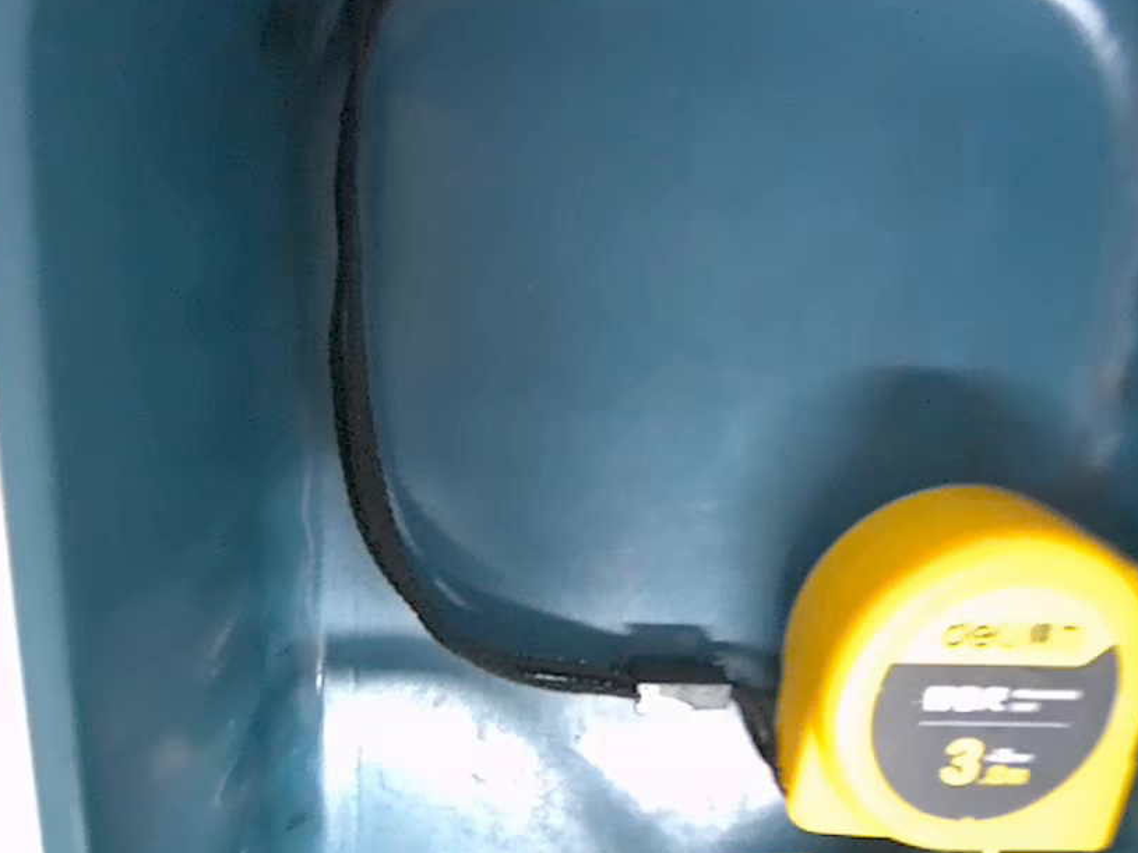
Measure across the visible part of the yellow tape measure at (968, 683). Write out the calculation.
Physical size ≈ 5.3 cm
Opposite edges: (942, 849), (1000, 490)
Size in pixels = √((1000 − 942)² + (849 − 490)²) = 364 px
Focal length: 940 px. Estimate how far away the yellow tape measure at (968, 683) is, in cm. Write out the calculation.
Distance = focal length × physical size ÷ size in pixels = 940 × 5.3 ÷ 364 = 13.7 cm
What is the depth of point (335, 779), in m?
0.17
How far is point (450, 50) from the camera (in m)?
0.14
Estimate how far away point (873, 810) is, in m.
0.15
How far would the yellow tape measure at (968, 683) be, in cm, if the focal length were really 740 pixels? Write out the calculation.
Distance = focal length × physical size ÷ size in pixels = 740 × 5.3 ÷ 364 = 10.8 cm
